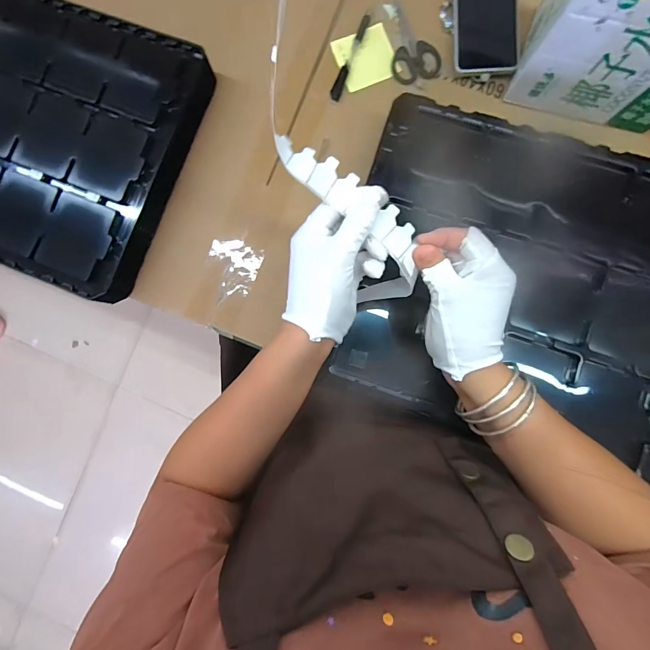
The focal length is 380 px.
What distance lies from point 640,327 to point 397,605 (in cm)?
37.0

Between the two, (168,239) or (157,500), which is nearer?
(157,500)

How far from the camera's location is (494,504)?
0.295 m

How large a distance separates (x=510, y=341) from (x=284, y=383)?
0.261m

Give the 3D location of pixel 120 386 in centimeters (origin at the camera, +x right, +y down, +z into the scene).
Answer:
(-70.4, 21.0, 127.3)

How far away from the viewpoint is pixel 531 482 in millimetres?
337

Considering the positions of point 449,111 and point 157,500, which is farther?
point 449,111

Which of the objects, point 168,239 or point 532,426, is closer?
point 532,426

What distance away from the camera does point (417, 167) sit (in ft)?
1.416

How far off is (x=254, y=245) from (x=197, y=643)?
41.8 cm

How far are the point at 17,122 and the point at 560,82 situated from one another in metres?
0.669

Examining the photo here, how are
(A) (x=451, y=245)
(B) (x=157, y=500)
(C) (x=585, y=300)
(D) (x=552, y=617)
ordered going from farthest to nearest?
(C) (x=585, y=300) > (B) (x=157, y=500) > (A) (x=451, y=245) > (D) (x=552, y=617)

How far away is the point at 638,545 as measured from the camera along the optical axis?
0.314 metres

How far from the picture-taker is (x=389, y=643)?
0.229m

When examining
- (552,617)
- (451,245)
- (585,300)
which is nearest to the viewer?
(552,617)

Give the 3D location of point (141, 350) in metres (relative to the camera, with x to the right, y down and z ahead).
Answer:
(-0.633, 0.083, 1.276)

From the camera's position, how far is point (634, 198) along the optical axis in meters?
0.421

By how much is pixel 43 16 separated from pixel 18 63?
0.072m

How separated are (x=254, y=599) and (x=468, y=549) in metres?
0.141

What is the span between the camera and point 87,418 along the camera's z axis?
1.382 m

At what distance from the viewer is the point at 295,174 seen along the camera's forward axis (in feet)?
0.946

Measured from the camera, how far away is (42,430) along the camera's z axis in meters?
1.421

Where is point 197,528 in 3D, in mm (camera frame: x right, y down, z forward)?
(-104, 163, 308)
